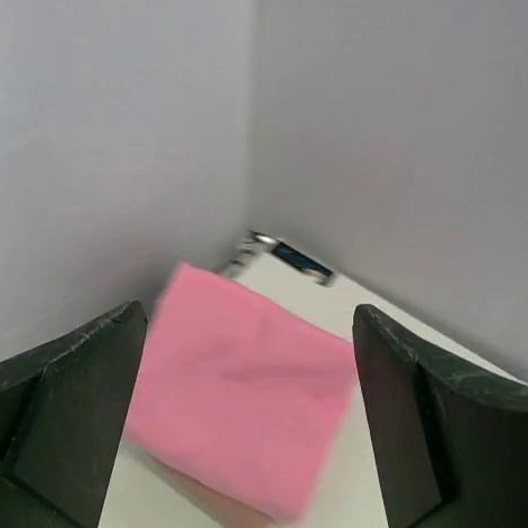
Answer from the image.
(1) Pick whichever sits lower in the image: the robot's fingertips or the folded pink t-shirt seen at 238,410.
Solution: the folded pink t-shirt seen at 238,410
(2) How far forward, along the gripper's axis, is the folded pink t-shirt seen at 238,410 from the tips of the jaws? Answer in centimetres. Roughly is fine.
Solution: 9 cm
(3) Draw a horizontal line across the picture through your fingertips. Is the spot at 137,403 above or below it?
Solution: below
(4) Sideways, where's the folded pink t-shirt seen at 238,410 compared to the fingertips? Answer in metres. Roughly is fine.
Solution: 0.02 m to the left
